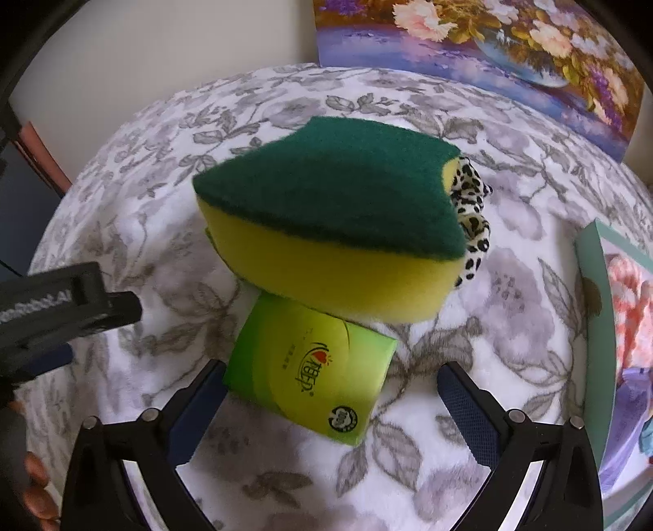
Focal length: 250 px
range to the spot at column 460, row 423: 82 millimetres
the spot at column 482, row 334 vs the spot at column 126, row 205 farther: the spot at column 126, row 205
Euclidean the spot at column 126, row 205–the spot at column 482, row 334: 323 millimetres
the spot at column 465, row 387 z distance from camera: 82 millimetres
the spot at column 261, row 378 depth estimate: 92 millimetres
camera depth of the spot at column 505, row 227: 134 millimetres
